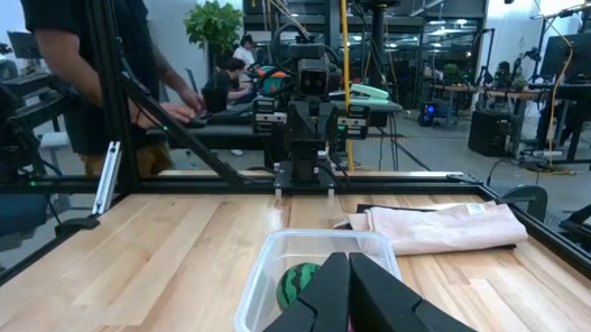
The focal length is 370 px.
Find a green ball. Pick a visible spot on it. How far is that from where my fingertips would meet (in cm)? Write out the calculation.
Where the fingertips would meet: pixel (353, 267), depth: about 10.9 cm
Green ball: pixel (295, 278), depth: about 33.8 cm
Forward = object depth - fingertip depth = 33.8 - 10.9 = 22.9 cm
Right of the fingertips: about -3.1 cm
Down from the fingertips: about 4.9 cm
Straight-line distance = sqrt(forward^2 + right^2 + down^2) = sqrt(22.9^2 + (-3.1)^2 + 4.9^2) = 23.6 cm
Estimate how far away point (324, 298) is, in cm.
7.4
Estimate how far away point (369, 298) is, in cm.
7.8
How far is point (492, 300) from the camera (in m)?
0.412
